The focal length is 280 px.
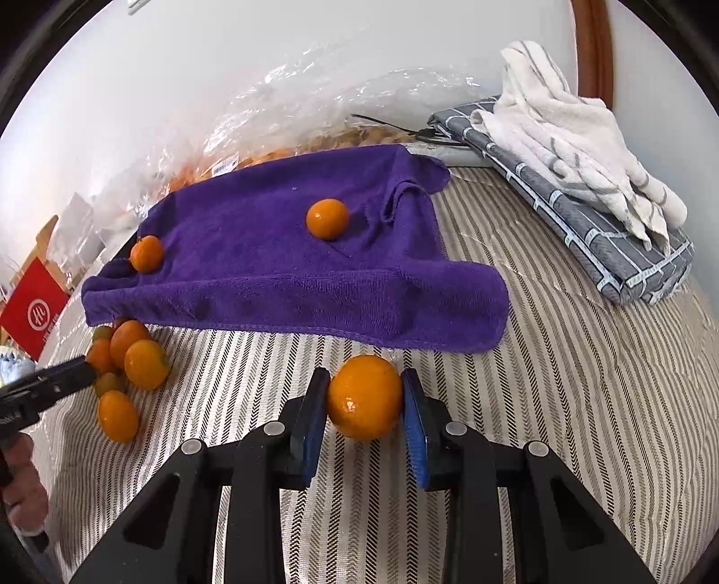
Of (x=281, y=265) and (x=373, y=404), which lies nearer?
(x=373, y=404)

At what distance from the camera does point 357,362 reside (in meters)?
0.109

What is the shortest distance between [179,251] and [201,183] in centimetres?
12.2

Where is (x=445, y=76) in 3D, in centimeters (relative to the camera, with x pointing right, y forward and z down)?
(10.1, 24.5, -28.6)

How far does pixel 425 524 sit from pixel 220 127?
20.88 inches

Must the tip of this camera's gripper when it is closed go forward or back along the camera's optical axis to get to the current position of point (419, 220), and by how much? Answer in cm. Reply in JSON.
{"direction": "forward", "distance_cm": 3.2}

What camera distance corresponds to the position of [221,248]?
22.9 centimetres

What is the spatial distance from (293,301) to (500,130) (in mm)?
235

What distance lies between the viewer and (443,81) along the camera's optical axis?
0.821ft

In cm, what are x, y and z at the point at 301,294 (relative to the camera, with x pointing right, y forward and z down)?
(-3.2, 13.7, -0.6)

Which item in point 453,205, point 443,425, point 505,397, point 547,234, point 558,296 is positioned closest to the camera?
point 443,425

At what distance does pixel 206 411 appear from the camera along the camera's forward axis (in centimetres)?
13.0

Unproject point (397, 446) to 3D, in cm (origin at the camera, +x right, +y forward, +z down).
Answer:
(1.4, 10.9, 6.1)

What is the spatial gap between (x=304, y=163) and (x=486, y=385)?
0.280m

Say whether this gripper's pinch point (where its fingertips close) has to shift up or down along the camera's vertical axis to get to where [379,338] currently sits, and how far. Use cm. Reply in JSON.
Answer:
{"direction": "up", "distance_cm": 1.9}

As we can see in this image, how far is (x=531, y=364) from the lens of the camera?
0.121 metres

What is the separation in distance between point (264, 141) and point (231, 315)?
0.304m

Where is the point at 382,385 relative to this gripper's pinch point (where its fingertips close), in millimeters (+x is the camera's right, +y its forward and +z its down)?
(6, -27, -6)

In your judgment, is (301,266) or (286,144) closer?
(301,266)

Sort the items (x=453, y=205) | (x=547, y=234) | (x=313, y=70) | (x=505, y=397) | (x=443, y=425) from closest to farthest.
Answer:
(x=443, y=425) → (x=505, y=397) → (x=547, y=234) → (x=453, y=205) → (x=313, y=70)

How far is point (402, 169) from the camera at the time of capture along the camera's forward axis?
0.686 ft

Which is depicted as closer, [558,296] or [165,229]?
[558,296]

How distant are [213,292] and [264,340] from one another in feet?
0.140

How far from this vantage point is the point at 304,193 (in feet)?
0.881

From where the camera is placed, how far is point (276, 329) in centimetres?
15.9

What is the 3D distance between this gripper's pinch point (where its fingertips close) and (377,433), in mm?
33

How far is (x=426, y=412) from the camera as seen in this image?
84mm
